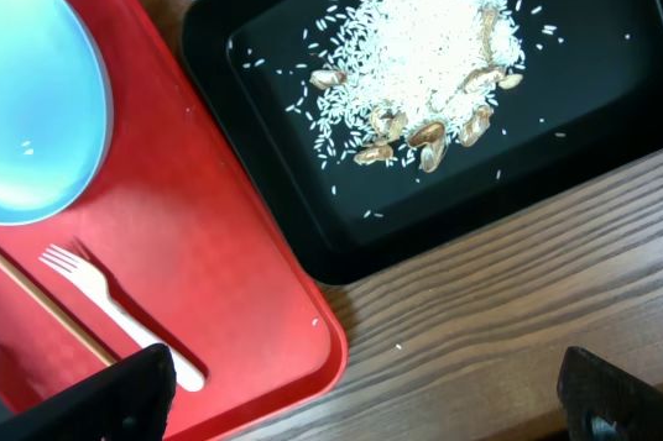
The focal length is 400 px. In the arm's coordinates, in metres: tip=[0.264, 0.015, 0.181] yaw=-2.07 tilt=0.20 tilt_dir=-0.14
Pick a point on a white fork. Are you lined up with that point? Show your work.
White fork: pixel (57, 257)
Going straight down, the gripper lands at: (386, 201)
Gap right in the picture ≈ -0.258 m
Gap up in the picture ≈ -0.051 m
Picture right, in the arm's axes = (cos(yaw), sin(yaw)) = (cos(-2.07), sin(-2.07)) = (-0.479, -0.878)
Picture up, in the arm's axes = (-sin(yaw), cos(yaw)) = (0.878, -0.479)
Move = gap right × picture right + gap up × picture up = -0.258 × (-0.479, -0.878) + (-0.051) × (0.878, -0.479) = (0.079, 0.251) m
New position = tip + move = (0.264, 0.015) + (0.079, 0.251) = (0.343, 0.266) m
Distance to move = √(0.079² + 0.251²) = 0.263 m
Lined up (within 0.02 m)? 0.263 ≥ 0.02, so no
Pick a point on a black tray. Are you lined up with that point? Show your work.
Black tray: pixel (632, 93)
Going straight down, the gripper lands at: (386, 201)
Gap right in the picture ≈ 0.152 m
Gap up in the picture ≈ 0.073 m
Picture right, in the arm's axes = (cos(yaw), sin(yaw)) = (cos(-2.07), sin(-2.07)) = (-0.479, -0.878)
Picture up, in the arm's axes = (-sin(yaw), cos(yaw)) = (0.878, -0.479)
Move = gap right × picture right + gap up × picture up = 0.152 × (-0.479, -0.878) + 0.073 × (0.878, -0.479) = (-0.009, -0.168) m
New position = tip + move = (0.264, 0.015) + (-0.009, -0.168) = (0.255, -0.153) m
Distance to move = √((-0.009)² + (-0.168)²) = 0.168 m
Lined up (within 0.02 m)? 0.168 ≥ 0.02, so no
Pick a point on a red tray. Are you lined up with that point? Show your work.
Red tray: pixel (170, 220)
Going straight down, the gripper lands at: (386, 201)
Gap right in the picture ≈ -0.161 m
Gap up in the picture ≈ -0.018 m
Picture right, in the arm's axes = (cos(yaw), sin(yaw)) = (cos(-2.07), sin(-2.07)) = (-0.479, -0.878)
Picture up, in the arm's axes = (-sin(yaw), cos(yaw)) = (0.878, -0.479)
Move = gap right × picture right + gap up × picture up = -0.161 × (-0.479, -0.878) + (-0.018) × (0.878, -0.479) = (0.061, 0.150) m
New position = tip + move = (0.264, 0.015) + (0.061, 0.150) = (0.325, 0.165) m
Distance to move = √(0.061² + 0.150²) = 0.162 m
Lined up (within 0.02 m)? 0.162 ≥ 0.02, so no
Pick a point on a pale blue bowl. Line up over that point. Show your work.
Pale blue bowl: pixel (43, 115)
Going straight down, the gripper lands at: (386, 201)
Gap right in the picture ≈ -0.244 m
Gap up in the picture ≈ 0.058 m
Picture right, in the arm's axes = (cos(yaw), sin(yaw)) = (cos(-2.07), sin(-2.07)) = (-0.479, -0.878)
Picture up, in the arm's axes = (-sin(yaw), cos(yaw)) = (0.878, -0.479)
Move = gap right × picture right + gap up × picture up = -0.244 × (-0.479, -0.878) + 0.058 × (0.878, -0.479) = (0.168, 0.186) m
New position = tip + move = (0.264, 0.015) + (0.168, 0.186) = (0.432, 0.201) m
Distance to move = √(0.168² + 0.186²) = 0.251 m
Lined up to begin with (within 0.02 m)? 0.251 ≥ 0.02, so no
